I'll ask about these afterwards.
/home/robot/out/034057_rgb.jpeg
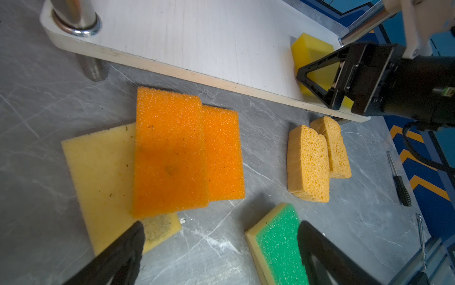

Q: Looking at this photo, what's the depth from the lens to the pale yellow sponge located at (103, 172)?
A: 146 millimetres
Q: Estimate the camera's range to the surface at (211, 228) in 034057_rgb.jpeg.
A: 197 millimetres
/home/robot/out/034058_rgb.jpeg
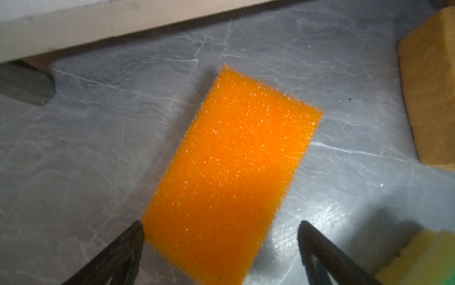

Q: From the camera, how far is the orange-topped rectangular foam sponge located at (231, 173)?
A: 95 millimetres
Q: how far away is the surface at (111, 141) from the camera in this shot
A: 120 millimetres
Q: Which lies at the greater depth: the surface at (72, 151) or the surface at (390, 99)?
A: The surface at (390, 99)
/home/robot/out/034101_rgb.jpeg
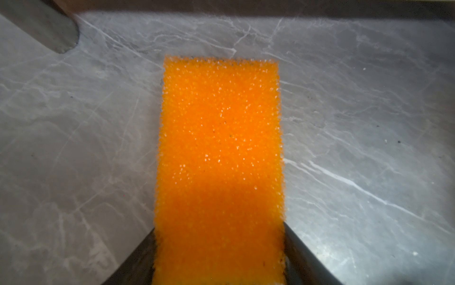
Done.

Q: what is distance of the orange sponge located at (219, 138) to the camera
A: 90 millimetres
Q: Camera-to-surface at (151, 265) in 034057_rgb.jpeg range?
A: 161 millimetres
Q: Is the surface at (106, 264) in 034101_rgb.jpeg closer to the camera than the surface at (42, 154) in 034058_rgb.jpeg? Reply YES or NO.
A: YES
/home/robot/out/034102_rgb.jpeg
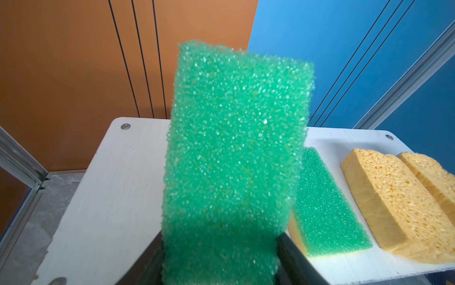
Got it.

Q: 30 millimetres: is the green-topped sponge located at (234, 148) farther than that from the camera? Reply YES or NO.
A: YES
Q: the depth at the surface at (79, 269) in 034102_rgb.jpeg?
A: 121 millimetres
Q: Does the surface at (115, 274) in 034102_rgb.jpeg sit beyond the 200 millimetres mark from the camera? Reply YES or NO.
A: NO
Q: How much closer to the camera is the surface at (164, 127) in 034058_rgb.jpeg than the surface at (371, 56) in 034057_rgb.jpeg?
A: 43 millimetres
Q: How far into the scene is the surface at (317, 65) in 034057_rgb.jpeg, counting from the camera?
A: 211 millimetres
